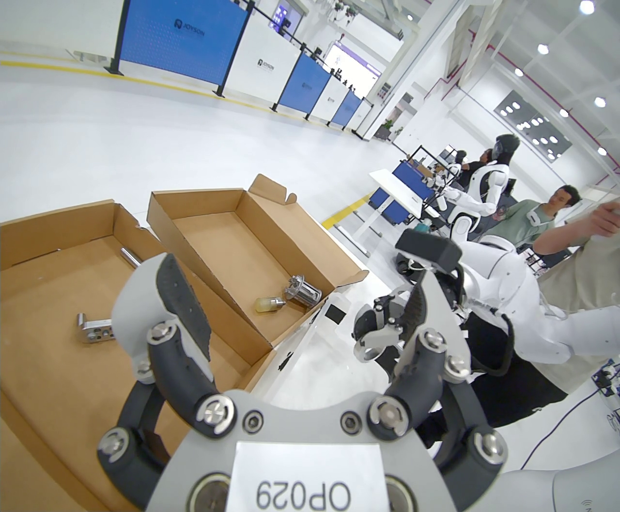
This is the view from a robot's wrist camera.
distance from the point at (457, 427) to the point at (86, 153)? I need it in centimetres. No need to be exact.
190 cm

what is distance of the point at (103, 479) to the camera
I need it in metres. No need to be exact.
The depth is 0.19 m.

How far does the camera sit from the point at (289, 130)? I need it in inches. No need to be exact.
Around 153 in.

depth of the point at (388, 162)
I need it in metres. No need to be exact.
Somewhere near 5.86 m.

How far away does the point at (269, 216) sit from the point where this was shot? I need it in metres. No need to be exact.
I'd say 0.52 m.

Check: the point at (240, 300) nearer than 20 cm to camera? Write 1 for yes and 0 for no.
0

